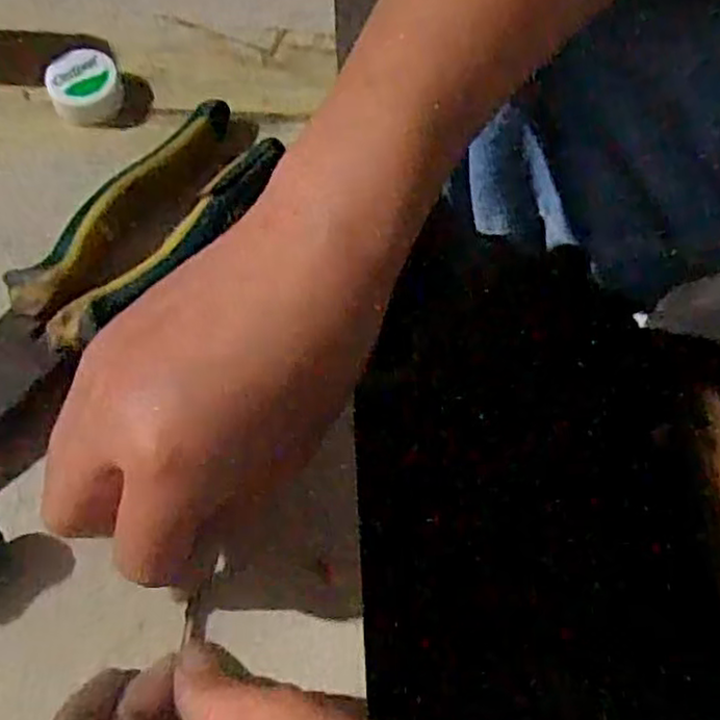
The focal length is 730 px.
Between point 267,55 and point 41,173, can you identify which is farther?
point 267,55

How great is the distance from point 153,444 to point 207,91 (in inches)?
8.81

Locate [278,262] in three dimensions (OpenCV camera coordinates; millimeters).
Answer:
(-24, -28, 214)

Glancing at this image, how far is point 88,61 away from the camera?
0.332 m

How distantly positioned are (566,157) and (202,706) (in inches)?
11.34

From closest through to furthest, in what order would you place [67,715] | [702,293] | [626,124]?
[67,715] < [626,124] < [702,293]

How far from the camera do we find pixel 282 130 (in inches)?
13.53

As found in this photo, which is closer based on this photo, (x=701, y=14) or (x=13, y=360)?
(x=13, y=360)

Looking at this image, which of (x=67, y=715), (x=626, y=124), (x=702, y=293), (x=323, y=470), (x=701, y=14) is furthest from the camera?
(x=702, y=293)

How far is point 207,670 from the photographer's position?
0.245m

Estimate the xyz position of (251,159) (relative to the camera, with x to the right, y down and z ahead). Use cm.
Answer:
(-4.7, -8.7, 31.8)

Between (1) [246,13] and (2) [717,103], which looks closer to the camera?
(2) [717,103]

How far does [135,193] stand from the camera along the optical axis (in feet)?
1.017

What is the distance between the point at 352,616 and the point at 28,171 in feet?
0.778

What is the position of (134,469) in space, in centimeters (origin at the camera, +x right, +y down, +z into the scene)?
(-6.0, 2.9, 19.7)

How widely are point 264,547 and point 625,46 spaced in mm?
259

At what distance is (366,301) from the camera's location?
225mm

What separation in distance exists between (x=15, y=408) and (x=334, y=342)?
134 mm

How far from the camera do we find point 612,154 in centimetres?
35.8

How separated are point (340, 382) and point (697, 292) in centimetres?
26.1

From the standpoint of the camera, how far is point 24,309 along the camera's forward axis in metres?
0.282

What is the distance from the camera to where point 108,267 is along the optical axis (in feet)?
0.970

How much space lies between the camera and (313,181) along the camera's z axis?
0.732 ft
